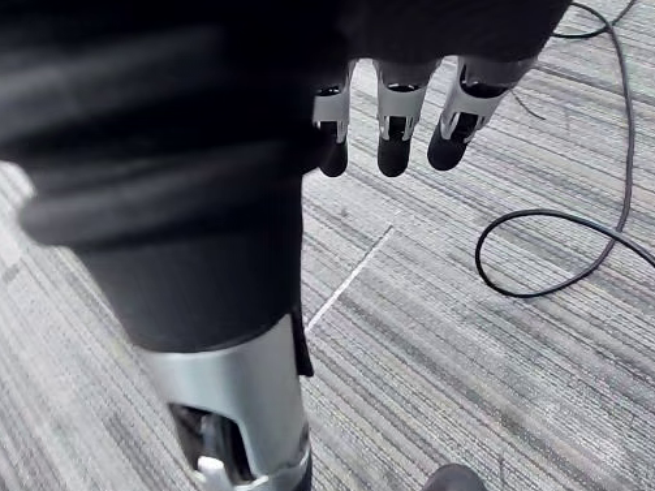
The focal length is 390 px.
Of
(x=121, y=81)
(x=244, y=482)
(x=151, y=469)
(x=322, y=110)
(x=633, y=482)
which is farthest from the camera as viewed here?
(x=151, y=469)

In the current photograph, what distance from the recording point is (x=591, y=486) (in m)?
0.340

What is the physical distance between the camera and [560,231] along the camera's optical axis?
447 mm

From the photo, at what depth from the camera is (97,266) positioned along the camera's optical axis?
0.049 metres

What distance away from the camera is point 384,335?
44.5 centimetres

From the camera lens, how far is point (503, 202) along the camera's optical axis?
482 millimetres

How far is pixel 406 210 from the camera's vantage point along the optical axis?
1.688 ft

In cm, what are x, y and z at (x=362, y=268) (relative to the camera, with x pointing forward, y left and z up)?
(49.2, -4.4, -3.0)

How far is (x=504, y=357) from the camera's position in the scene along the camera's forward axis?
0.404 metres

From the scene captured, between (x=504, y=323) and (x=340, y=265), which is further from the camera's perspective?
(x=340, y=265)

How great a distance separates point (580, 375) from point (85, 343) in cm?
61.2

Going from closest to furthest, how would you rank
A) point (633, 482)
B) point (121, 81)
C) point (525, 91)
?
point (121, 81) < point (633, 482) < point (525, 91)

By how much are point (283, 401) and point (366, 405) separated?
0.378m

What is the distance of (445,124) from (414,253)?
1.106ft

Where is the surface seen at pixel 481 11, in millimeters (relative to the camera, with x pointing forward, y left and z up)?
(76, -29, 44)

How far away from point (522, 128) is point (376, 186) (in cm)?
20.2

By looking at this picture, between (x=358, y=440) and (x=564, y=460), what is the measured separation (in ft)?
0.635

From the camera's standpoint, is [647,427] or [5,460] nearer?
[647,427]

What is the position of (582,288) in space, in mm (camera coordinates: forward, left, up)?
(414, -271, -46)

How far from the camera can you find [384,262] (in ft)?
1.600

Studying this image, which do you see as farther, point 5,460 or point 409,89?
point 5,460

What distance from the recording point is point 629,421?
35.4cm

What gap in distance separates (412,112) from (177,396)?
14.8 cm
